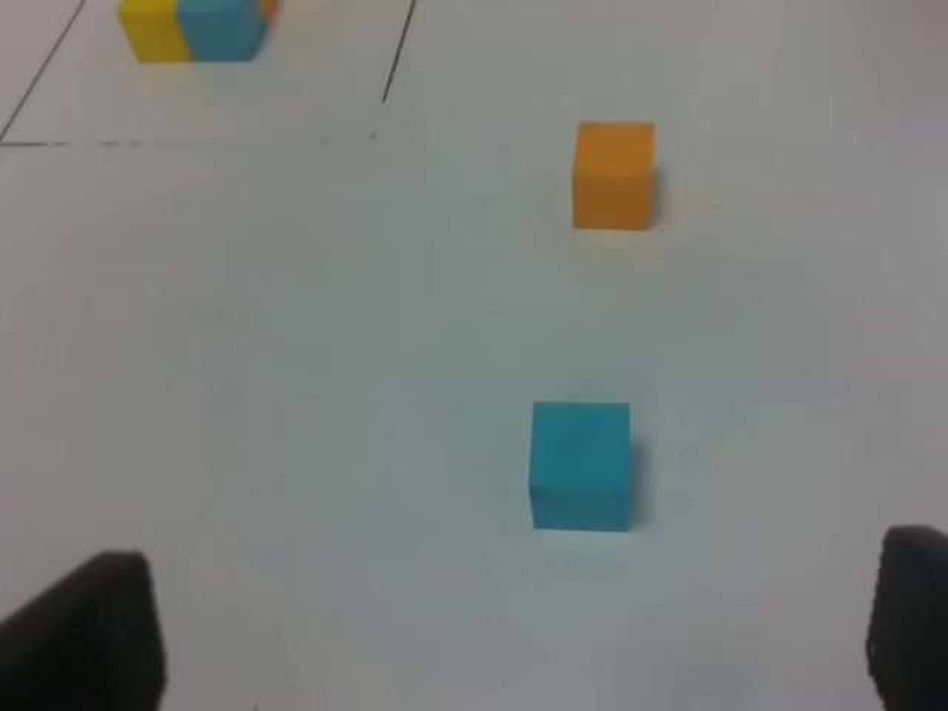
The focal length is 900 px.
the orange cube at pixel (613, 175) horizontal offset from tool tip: Right by 7.8 cm
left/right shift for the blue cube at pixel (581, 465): Right by 4.5 cm
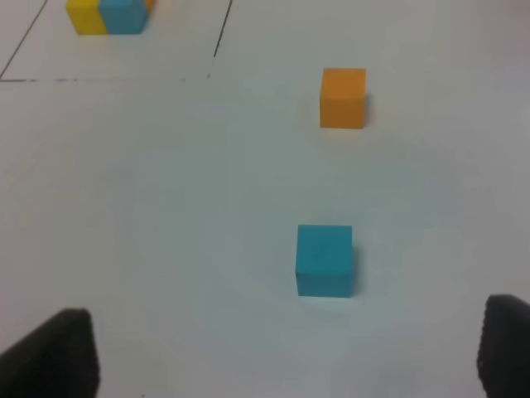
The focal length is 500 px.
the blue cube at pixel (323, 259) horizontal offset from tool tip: Right by 4.4 cm
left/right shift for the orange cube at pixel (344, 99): Right by 7.8 cm
